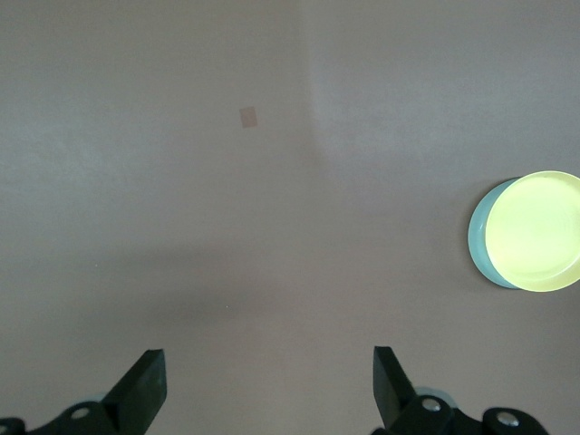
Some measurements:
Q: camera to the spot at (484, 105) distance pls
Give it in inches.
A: 21.2in
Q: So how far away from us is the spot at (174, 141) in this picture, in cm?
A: 54.4cm
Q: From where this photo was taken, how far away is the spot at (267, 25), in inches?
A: 20.7in
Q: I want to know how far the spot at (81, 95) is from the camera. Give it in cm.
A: 53.6cm
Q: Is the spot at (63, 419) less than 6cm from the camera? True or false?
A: False
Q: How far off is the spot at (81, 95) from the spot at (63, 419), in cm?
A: 56.6cm
